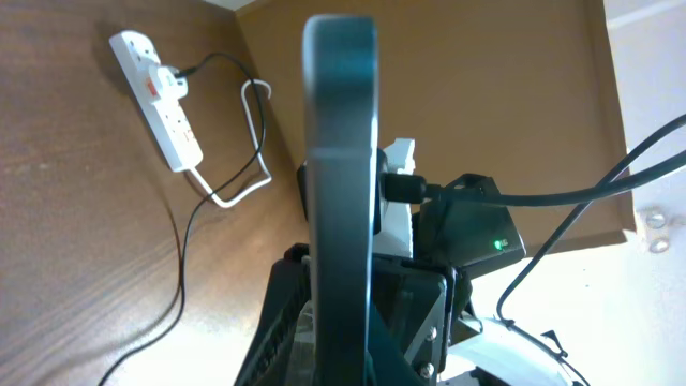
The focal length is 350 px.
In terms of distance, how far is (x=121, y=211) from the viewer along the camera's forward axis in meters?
0.429

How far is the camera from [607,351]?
2.371m

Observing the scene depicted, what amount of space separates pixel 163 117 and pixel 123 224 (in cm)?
16.9

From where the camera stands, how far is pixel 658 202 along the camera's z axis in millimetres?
2074

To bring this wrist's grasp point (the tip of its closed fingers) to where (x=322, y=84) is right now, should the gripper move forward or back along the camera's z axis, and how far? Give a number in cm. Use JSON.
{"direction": "back", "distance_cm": 4.5}

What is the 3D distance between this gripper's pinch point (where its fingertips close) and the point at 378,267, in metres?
0.099

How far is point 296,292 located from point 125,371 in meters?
0.331

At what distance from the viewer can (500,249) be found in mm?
243

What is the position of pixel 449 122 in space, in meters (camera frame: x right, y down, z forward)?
(0.256, -0.172, 0.842)

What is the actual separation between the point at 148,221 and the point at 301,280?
0.367 metres

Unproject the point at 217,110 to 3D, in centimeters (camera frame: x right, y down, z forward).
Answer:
(-25.3, -16.5, 69.2)

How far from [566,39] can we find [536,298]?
209.6 cm

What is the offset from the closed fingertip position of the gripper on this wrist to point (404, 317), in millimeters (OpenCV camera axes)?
(30, 26, 72)

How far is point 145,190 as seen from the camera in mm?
473

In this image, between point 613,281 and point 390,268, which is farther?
point 613,281

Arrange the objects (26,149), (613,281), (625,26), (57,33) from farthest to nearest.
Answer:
(613,281) > (625,26) > (57,33) > (26,149)

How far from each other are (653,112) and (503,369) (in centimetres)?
199.1

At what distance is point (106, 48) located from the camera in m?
0.472

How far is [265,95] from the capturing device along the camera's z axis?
3.045ft

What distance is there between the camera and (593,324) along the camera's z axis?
2.338 meters

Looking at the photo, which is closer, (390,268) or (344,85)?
(344,85)

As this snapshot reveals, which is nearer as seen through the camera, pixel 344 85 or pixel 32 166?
pixel 344 85

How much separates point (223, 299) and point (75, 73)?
37.3 centimetres

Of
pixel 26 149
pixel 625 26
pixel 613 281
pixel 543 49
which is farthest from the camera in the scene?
pixel 613 281

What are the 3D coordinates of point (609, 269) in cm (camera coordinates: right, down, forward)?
(171.6, 49.0, 222.6)

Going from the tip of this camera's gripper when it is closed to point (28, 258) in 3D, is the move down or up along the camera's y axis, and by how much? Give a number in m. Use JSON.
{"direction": "down", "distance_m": 0.027}

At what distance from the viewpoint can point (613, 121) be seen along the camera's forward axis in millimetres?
764
